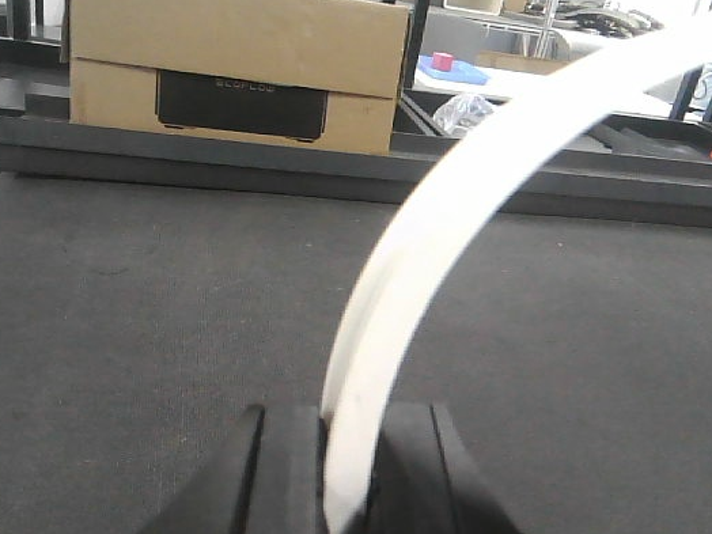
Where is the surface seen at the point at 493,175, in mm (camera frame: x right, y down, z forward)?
(20, -13, 96)

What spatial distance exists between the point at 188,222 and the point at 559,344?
1.589ft

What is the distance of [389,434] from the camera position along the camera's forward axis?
9.9cm

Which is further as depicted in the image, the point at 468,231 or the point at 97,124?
the point at 97,124

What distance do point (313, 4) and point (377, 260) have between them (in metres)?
0.90

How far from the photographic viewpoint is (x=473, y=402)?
63.3 centimetres

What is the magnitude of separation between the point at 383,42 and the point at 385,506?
0.95 m

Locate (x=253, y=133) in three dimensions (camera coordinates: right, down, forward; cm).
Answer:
(-15.1, -19.6, 97.9)

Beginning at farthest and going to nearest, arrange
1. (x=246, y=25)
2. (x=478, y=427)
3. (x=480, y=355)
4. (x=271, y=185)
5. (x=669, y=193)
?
(x=669, y=193) > (x=271, y=185) > (x=246, y=25) > (x=480, y=355) > (x=478, y=427)

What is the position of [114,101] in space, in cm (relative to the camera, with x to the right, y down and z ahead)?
(-33.4, -23.0, 91.7)

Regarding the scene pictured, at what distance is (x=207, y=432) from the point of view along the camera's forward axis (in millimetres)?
536

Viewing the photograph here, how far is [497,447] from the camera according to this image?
58.2cm

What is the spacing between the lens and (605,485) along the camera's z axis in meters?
0.56

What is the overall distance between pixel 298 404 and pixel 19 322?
10.93 inches

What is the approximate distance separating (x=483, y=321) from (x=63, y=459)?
1.528ft

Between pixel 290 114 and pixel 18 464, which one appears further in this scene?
pixel 290 114

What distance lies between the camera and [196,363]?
612mm

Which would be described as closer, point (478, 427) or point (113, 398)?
point (113, 398)

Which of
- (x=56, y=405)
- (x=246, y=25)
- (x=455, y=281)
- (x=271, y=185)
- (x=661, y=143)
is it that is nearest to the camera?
(x=56, y=405)

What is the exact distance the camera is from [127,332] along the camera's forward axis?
0.64 metres

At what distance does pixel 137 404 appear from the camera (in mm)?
552

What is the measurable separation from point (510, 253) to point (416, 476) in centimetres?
89.4

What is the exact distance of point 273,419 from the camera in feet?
0.34
